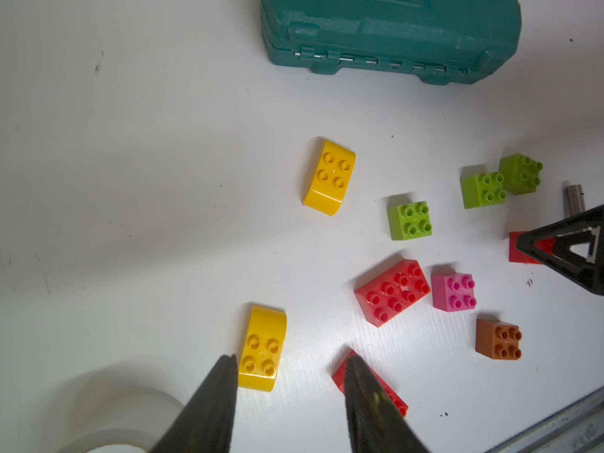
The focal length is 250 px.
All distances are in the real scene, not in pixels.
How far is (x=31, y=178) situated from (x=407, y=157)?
13.14 inches

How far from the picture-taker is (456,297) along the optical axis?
24.8 centimetres

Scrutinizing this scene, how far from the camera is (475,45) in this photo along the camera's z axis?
23.4cm

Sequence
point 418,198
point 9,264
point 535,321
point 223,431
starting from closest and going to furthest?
1. point 223,431
2. point 9,264
3. point 418,198
4. point 535,321

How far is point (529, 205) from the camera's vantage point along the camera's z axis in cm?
30.0

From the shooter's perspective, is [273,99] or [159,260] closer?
[159,260]

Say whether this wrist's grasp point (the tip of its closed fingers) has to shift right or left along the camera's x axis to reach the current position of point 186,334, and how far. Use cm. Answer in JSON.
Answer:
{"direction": "left", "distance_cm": 9.4}

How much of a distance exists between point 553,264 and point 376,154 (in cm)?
19.1

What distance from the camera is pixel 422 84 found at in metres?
0.278

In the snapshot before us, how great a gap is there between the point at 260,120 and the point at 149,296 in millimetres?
174

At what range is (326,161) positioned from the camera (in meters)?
0.227

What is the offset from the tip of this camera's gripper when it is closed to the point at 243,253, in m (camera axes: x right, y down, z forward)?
(-0.049, -0.028, 0.129)

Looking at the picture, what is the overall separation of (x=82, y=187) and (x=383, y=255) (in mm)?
272

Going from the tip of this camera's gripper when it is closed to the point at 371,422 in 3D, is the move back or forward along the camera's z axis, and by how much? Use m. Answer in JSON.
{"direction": "back", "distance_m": 0.029}

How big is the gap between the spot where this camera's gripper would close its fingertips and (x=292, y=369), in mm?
150

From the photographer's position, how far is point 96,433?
154 mm

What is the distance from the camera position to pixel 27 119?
0.193m

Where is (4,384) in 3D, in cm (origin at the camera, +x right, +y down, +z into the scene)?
(-22.1, 11.0, 17.8)

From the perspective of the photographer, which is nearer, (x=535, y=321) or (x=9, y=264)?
(x=9, y=264)

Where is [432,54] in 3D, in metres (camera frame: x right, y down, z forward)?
(0.119, -0.146, 0.235)

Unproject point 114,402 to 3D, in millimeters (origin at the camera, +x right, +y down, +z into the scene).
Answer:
(-145, 128, 189)

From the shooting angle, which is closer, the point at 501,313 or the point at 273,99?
the point at 273,99

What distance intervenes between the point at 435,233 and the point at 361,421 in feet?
0.767

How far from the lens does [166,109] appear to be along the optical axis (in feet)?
0.711

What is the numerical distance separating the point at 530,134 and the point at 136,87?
422 mm

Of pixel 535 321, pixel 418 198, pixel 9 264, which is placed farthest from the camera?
pixel 535 321

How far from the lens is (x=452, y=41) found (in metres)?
0.228
